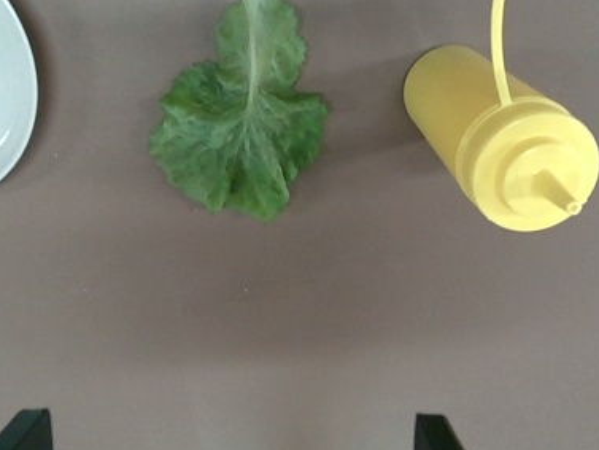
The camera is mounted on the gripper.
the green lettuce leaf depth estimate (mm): 425
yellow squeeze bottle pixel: [507, 147]
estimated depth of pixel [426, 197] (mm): 479
